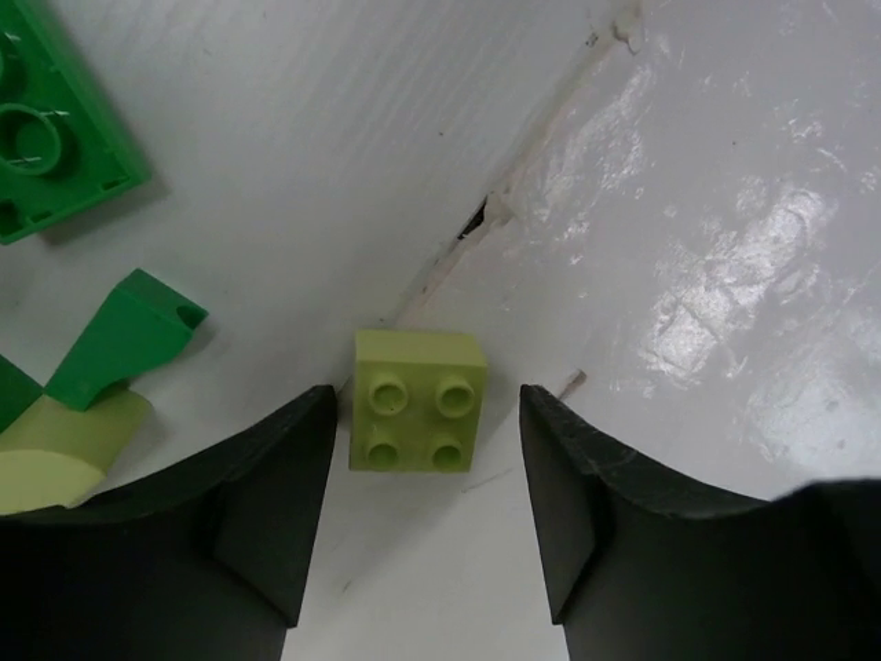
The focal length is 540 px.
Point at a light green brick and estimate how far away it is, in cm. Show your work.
Location: (420, 382)
Opposite edges: (415, 469), (422, 332)
Size in the image = √((422 − 415)² + (469 − 332)²) = 137 px
True size ≈ 3.5 cm
Distance = focal length × true size / size in the image = 540 × 3.5 / 137 = 13.8 cm
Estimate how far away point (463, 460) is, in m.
0.14
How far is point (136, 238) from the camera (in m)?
0.13
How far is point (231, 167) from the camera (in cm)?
12.5
